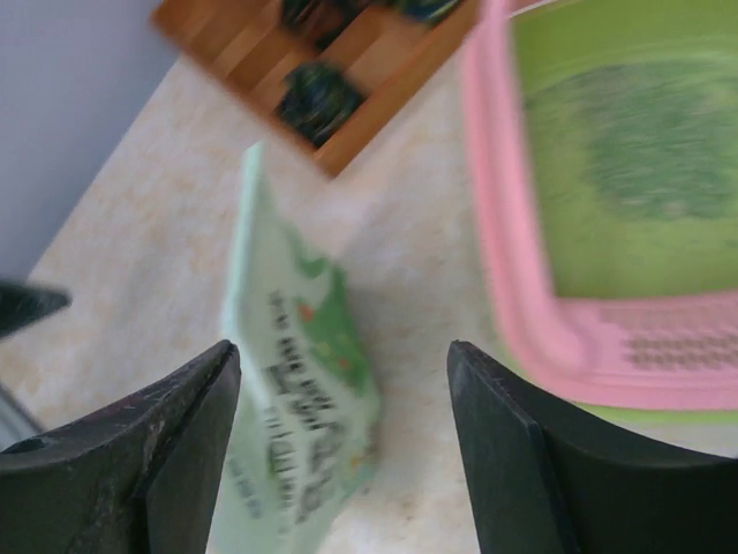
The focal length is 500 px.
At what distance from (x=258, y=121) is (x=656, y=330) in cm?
47.4

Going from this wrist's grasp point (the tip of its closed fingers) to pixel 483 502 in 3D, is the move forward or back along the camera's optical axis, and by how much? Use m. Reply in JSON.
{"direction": "back", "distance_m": 0.043}

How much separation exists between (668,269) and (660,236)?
1.21 inches

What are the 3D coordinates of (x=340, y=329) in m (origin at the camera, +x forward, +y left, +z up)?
(0.440, 0.025, -0.046)

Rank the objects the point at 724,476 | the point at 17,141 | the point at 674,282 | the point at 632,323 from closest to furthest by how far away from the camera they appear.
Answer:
the point at 724,476 < the point at 632,323 < the point at 674,282 < the point at 17,141

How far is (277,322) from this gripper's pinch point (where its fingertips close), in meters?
0.178

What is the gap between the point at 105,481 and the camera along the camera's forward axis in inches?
2.50

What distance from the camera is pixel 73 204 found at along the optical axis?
687 mm

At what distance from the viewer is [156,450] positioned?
3.18 inches

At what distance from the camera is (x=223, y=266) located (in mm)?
553

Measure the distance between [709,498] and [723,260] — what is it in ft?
1.508

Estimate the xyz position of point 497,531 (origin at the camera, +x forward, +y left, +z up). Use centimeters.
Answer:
(9.7, -2.5, -5.0)

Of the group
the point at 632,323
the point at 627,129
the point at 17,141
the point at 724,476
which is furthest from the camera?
the point at 17,141

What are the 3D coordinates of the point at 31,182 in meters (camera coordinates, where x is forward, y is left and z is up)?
(0.633, 0.437, 0.122)

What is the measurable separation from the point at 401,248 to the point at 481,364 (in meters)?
0.385

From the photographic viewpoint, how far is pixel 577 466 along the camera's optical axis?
0.210 feet

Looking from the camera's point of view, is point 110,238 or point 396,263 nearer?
point 396,263

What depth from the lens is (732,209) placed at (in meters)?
0.428

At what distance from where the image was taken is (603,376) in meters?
0.328

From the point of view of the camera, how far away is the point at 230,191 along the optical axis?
57.9cm

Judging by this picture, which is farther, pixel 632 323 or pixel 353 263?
pixel 353 263

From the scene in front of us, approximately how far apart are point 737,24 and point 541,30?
0.166 m

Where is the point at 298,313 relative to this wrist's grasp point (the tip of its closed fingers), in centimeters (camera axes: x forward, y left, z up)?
(20.6, 4.4, -0.4)

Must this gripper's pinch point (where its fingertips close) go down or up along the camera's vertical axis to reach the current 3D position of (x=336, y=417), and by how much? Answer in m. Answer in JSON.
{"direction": "down", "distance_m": 0.070}

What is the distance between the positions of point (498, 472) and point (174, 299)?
523 mm

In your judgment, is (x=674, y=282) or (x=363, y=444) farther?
(x=674, y=282)

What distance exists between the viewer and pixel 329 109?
0.502 m
